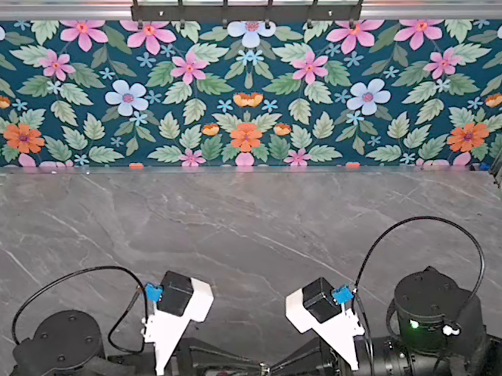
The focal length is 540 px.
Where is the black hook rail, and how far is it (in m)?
(223, 10), 0.939 m
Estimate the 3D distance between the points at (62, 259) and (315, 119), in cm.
60.8
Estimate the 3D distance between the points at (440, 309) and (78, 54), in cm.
83.3
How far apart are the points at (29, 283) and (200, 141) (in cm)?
47.2
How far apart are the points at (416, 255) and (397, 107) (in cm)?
31.6
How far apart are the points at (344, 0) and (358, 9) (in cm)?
6.0
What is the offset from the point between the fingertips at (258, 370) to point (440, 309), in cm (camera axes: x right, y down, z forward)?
15.4, -7.6, -8.1
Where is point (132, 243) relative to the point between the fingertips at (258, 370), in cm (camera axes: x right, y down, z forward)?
-21.6, -10.6, 54.9
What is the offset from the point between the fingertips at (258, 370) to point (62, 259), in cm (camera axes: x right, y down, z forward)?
-35.3, -7.5, 52.6
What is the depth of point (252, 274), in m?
1.056
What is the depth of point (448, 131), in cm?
119.0
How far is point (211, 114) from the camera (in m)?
1.163
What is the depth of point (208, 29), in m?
1.002
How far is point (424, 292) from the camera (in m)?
0.495
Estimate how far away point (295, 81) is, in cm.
109.6
